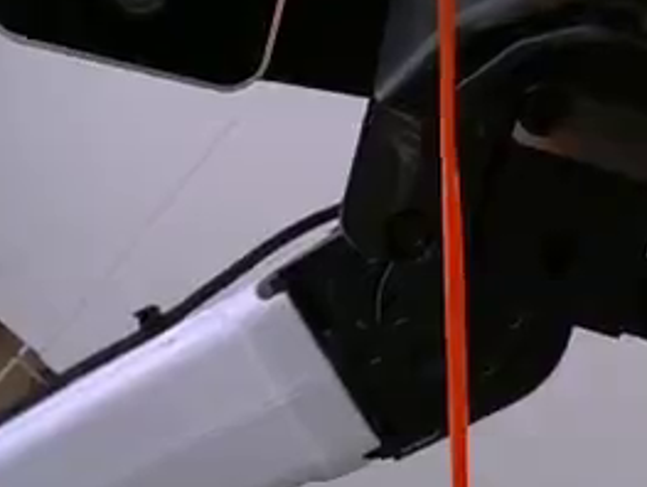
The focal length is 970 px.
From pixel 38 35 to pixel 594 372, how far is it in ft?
2.323

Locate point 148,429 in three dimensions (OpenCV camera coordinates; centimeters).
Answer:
(-4.7, 5.1, 27.6)

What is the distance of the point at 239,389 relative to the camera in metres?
0.258

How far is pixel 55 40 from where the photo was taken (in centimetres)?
14.7

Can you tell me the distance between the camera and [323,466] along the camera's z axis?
0.254 m

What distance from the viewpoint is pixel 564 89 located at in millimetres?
128

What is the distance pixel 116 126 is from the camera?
0.839m

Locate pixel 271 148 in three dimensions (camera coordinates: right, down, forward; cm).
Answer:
(-4.1, -7.9, 81.5)

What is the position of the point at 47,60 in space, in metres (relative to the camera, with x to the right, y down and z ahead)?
(-0.229, -0.155, 0.847)

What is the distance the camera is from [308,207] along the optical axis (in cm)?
81.3

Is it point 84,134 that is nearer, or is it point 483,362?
point 483,362

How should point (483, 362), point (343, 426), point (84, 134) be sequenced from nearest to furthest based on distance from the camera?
1. point (483, 362)
2. point (343, 426)
3. point (84, 134)

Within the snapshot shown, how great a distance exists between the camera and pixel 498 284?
15.5 cm

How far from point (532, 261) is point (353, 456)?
4.36 inches

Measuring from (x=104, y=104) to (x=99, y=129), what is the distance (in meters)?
0.021

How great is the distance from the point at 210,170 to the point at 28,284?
18.6 cm

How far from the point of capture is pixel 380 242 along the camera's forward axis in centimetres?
15.0

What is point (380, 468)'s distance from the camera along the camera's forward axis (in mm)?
822

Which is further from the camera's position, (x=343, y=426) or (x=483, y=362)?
(x=343, y=426)

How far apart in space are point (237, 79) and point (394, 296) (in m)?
0.094

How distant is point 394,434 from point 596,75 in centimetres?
14.0

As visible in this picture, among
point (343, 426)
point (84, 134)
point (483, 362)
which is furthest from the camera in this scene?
point (84, 134)
